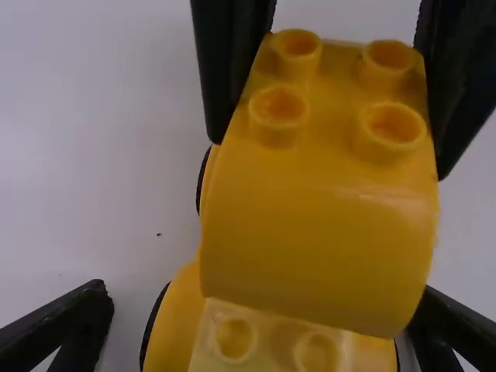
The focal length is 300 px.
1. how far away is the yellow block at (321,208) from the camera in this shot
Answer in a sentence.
It's roughly 0.04 m from the lens.
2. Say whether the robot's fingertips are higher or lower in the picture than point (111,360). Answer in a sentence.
In the picture, the robot's fingertips appear higher than point (111,360).
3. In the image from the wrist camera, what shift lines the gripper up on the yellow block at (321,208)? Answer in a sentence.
Go 0.01 m right and 0.05 m up.
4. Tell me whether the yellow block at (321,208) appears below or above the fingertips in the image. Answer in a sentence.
The yellow block at (321,208) appears above the fingertips in the image.
